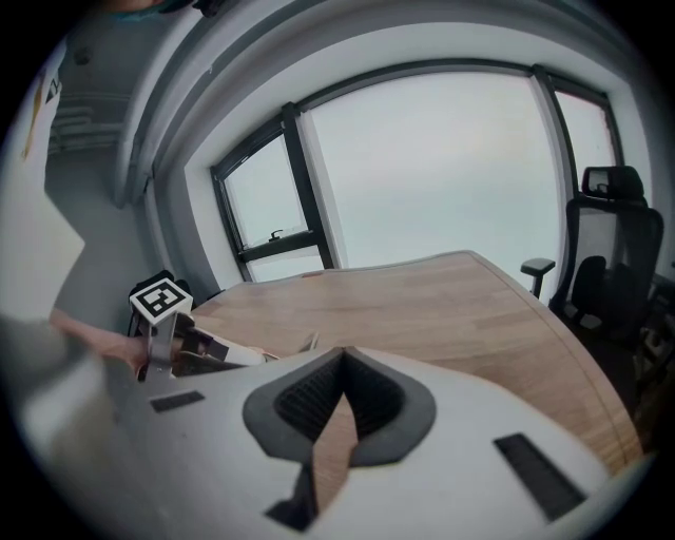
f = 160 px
The point at column 387, row 321 from the point at column 396, row 140, distance, in millimetres?
Answer:
Approximately 943 mm.
Less than 500 mm from the camera: is that where the point at column 259, row 210 is? Answer yes or no.
Answer:
No.
distance camera the point at column 396, row 140
In millimetres, please.
Answer:
Approximately 723 mm.
How much distance lies between the point at column 259, row 210 and the point at column 267, row 203, point to point, in millimetres?
Answer:
Approximately 104 mm.
Checking: how far is the point at column 304, row 283 from my camera right now, in millimetres?
Answer:
Approximately 677 mm.
How far off is the point at column 387, row 321 from whoever took this picture, in millimetres?
Answer:
Approximately 307 mm.
The point at column 220, row 237 is how far from the point at column 429, row 251, in millimetres?
Answer:
Approximately 1639 mm.
